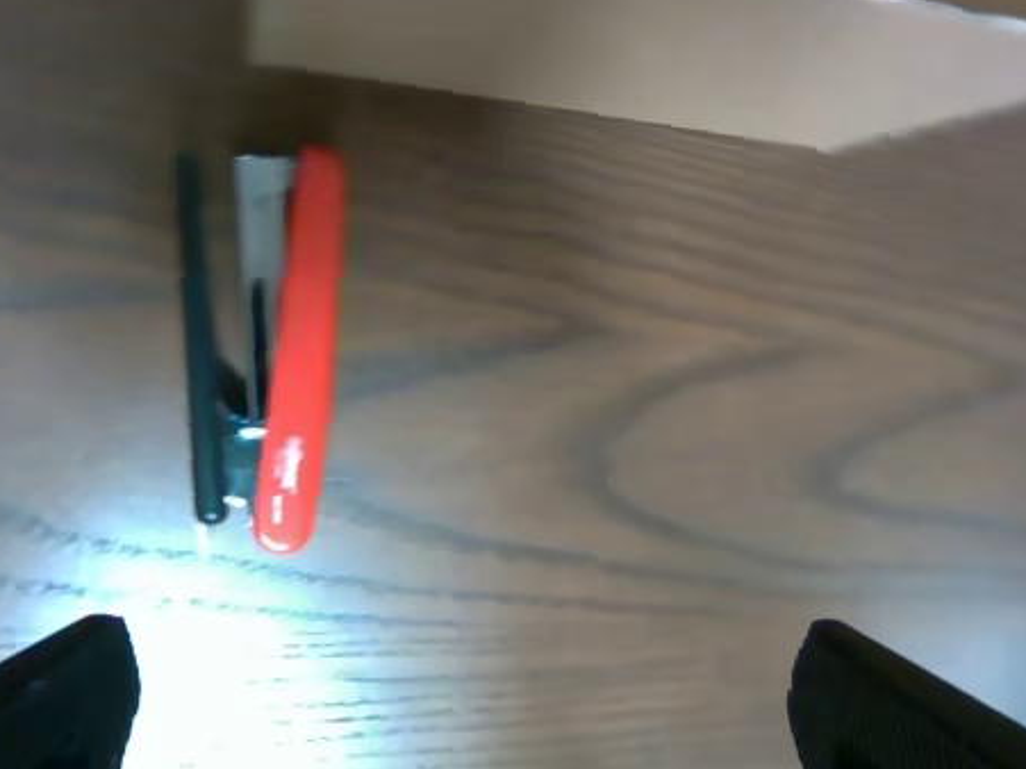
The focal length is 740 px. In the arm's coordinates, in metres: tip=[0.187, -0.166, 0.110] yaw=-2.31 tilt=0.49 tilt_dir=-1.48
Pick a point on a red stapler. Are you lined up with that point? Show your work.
Red stapler: at (290, 349)
Spot straight below the gripper: (324, 490)
Gap right in the image ≈ -0.008 m
Gap up in the image ≈ 0.036 m
Image right, in the arm's axes = (cos(yaw), sin(yaw)) = (cos(-2.31), sin(-2.31)) = (-0.674, -0.739)
Image up, in the arm's axes = (-sin(yaw), cos(yaw)) = (0.739, -0.674)
Move = gap right · image right + gap up · image up = -0.008 · (-0.674, -0.739) + 0.036 · (0.739, -0.674) = (0.032, -0.018) m
Goal = tip + move = (0.187, -0.166) + (0.032, -0.018) = (0.219, -0.184) m
Distance to move = √(0.032² + (-0.018)²) = 0.037 m
Lined up (within 0.02 m)? 0.037 ≥ 0.02, so no
